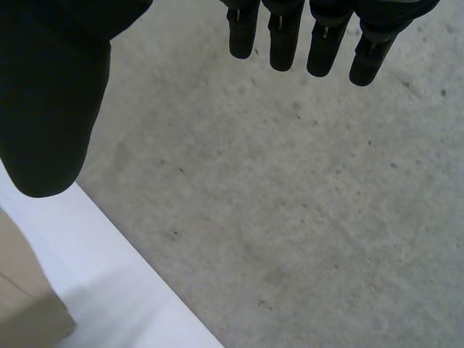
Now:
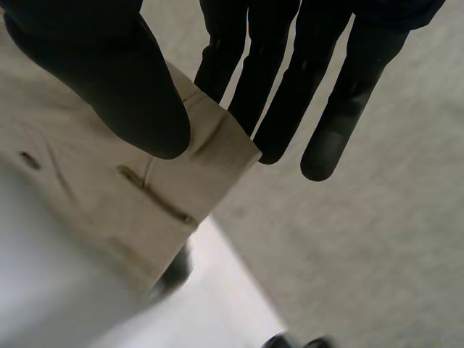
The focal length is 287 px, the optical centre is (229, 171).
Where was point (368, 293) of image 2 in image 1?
[329, 325]
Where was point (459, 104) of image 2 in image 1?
[388, 90]
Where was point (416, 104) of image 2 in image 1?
[347, 93]
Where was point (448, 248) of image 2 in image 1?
[404, 251]
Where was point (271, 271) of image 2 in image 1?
[208, 321]
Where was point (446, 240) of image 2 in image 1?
[401, 243]
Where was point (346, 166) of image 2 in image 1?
[283, 172]
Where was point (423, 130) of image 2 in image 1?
[358, 122]
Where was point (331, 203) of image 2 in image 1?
[271, 219]
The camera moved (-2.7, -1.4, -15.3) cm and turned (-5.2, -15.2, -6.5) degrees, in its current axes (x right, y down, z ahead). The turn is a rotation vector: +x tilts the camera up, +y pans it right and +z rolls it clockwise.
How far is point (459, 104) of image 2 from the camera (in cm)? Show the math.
In image 1: (388, 90)
Lens distortion: small
Corrected for the turn = (388, 90) rotated by (5.2, 15.2, 6.5) degrees = (529, 67)
Disparity in x = 529 - 459 = 70 px
Pixels from centre = 529 - 229 = 300 px
Depth = (focal length × move right - pixels from centre × move ahead) / disparity = (287 × (-2.7) - 300 × (-15.3)) / 70 = (-774.9 - (-4590)) / 70 = 3815.1 / 70 = 54.5 cm
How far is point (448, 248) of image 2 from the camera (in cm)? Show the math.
In image 1: (404, 251)
Lens distortion: small
Corrected for the turn = (404, 251) rotated by (5.2, 15.2, 6.5) degrees = (512, 266)
Disparity in x = 512 - 448 = 64 px
Pixels from centre = 512 - 229 = 283 px
Depth = (focal length × move right - pixels from centre × move ahead) / disparity = (287 × (-2.7) - 283 × (-15.3)) / 64 = (-774.9 - (-4329.9)) / 64 = 3555 / 64 = 55.5 cm
